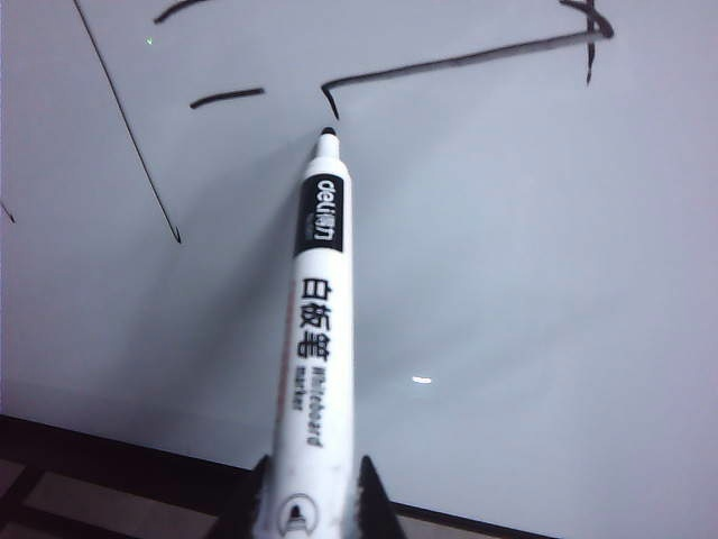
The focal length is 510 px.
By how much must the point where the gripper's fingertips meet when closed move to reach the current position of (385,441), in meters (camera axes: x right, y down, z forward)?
(0.021, 0.065, 0.205)

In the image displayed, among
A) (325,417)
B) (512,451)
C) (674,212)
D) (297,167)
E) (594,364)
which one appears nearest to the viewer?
(325,417)

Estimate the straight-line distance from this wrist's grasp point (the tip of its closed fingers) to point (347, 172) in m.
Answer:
0.077

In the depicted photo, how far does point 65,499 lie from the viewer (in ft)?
2.396

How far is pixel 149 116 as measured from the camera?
184mm

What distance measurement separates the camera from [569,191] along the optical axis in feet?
0.519

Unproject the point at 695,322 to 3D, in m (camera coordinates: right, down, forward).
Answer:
(0.115, 0.019, 0.179)

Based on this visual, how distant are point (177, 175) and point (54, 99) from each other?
0.051 meters

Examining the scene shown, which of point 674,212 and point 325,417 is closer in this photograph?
point 325,417

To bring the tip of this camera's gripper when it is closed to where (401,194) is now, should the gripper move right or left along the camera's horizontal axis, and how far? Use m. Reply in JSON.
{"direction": "right", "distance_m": 0.021}

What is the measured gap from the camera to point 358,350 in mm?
247

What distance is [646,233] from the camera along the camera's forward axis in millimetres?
161

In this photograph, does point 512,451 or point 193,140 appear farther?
point 512,451

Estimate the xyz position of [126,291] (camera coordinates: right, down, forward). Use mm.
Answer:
(-126, 12, 269)

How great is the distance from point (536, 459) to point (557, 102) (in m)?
0.196

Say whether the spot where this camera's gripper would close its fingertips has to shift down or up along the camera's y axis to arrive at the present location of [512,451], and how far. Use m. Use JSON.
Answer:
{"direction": "down", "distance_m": 0.059}

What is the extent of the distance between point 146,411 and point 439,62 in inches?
13.23

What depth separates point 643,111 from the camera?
5.36 inches

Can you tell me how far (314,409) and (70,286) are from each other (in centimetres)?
24.6

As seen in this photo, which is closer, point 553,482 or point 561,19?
point 561,19

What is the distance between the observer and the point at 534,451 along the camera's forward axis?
0.263 m

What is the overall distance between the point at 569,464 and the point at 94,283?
0.870 feet

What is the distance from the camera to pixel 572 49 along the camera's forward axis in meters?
0.131

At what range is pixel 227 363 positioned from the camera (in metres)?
0.292

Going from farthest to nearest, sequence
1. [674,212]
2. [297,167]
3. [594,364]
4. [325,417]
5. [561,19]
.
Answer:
[594,364] > [297,167] > [674,212] > [561,19] > [325,417]

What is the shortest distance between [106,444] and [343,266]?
1.396 feet

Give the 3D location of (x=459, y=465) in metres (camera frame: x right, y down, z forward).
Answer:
(0.054, 0.114, 0.295)
